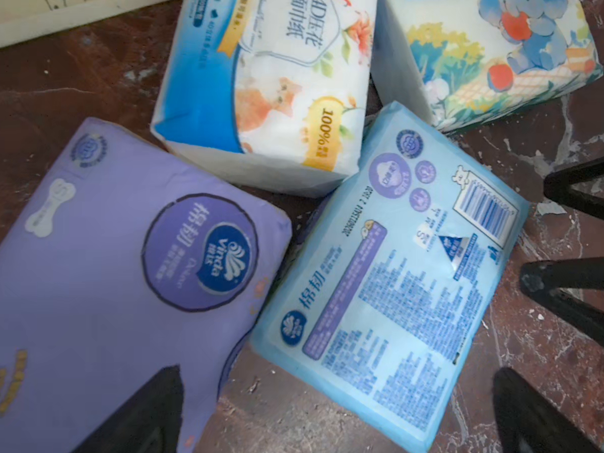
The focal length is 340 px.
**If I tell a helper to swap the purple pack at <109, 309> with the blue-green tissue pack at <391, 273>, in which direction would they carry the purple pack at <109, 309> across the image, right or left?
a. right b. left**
a

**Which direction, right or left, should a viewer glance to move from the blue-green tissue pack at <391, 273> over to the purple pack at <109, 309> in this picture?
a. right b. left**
b

